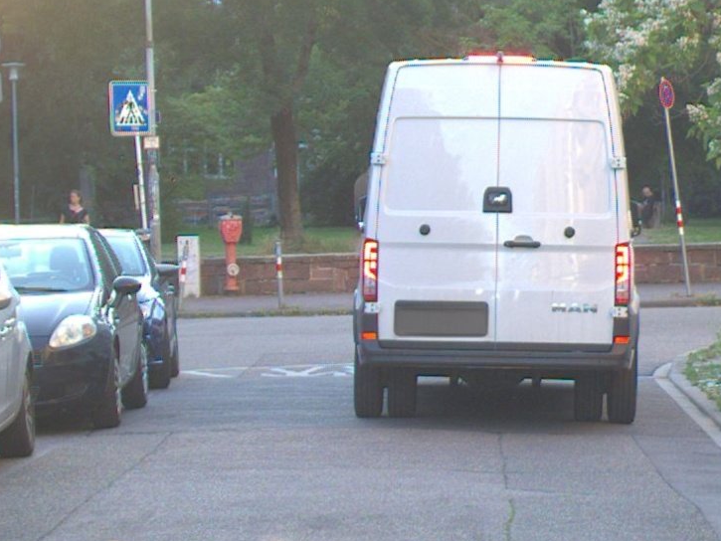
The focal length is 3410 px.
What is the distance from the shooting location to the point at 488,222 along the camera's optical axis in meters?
23.4

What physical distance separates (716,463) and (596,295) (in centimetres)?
293

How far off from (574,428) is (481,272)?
1.30m

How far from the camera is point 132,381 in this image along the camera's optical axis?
24.2 m

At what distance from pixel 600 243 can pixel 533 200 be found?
21.7 inches

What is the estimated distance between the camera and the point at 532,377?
24.5 metres

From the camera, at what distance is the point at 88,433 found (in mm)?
23382

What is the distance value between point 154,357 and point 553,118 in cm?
373

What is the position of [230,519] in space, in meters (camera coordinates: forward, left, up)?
(16.53, 0.63, -1.20)

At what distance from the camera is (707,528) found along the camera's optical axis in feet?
53.3

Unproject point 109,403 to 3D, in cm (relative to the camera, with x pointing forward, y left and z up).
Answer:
(2435, 178, -94)

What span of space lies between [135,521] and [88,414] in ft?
30.5

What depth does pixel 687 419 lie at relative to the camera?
25057mm

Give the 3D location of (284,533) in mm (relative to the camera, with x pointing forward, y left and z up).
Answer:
(15880, 351, -1214)

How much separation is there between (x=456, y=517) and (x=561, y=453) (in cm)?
484

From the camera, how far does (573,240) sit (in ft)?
76.8

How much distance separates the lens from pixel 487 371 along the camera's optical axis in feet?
80.6

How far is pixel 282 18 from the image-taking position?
6791 cm
